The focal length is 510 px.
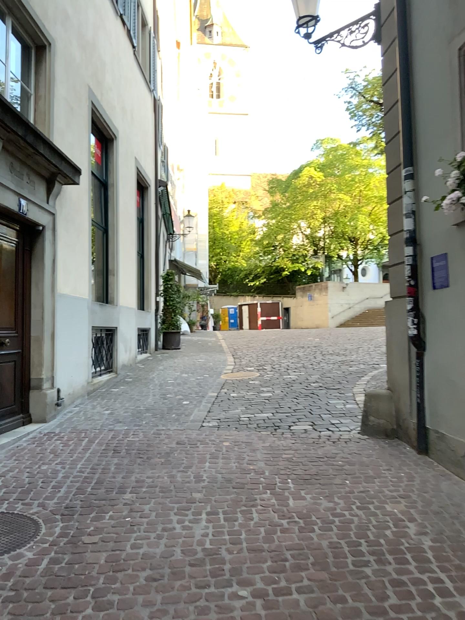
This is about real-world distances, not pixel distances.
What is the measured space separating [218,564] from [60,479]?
6.07 ft

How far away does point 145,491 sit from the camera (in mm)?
3836

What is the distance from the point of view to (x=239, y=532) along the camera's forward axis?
3135 millimetres

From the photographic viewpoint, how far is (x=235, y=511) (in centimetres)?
345

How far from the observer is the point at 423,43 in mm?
4293

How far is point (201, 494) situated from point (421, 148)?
3.40 metres

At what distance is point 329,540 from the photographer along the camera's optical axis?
3010mm

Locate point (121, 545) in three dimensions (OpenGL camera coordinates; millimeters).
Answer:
(-650, -1422, -3029)

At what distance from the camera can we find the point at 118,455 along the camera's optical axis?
4.68 m

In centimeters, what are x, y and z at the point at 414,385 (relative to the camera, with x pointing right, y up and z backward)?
(169, -76, -475)

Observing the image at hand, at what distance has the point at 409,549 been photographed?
2871mm

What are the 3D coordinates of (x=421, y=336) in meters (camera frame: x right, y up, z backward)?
(1.72, -0.30, -4.68)

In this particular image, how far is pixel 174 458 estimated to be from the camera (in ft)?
15.1

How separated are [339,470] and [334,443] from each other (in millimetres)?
790

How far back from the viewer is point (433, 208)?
14.4ft

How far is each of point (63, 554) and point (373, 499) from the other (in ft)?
6.76
